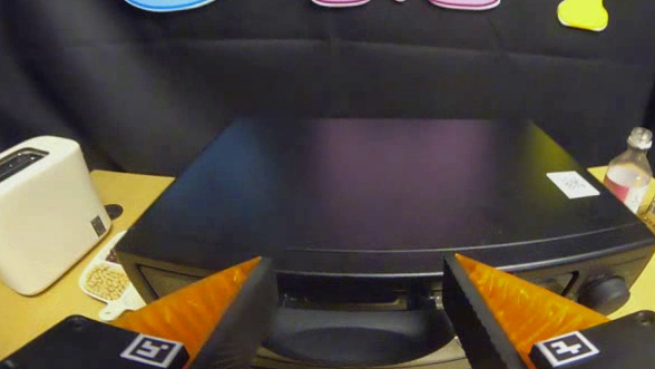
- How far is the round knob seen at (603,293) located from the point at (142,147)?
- The segment joining the round knob seen at (603,293) and the point at (142,147) has a length of 0.780 metres.
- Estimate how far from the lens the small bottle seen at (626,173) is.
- The small bottle seen at (626,173) has a depth from the camera of 0.329 metres.
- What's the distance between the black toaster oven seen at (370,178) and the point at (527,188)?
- The real-world distance between the black toaster oven seen at (370,178) and the point at (527,188) is approximately 0.113 metres.
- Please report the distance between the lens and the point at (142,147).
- The range from the camera to the point at (142,147) is 0.695 metres.
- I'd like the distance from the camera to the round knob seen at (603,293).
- By my estimate, the round knob seen at (603,293) is 0.174 metres from the camera.
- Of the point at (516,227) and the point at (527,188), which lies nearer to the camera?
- Weighing the point at (516,227) against the point at (527,188) for camera distance, the nearer is the point at (516,227).
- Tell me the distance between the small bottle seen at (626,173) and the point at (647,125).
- The small bottle seen at (626,173) and the point at (647,125) are 0.657 metres apart.
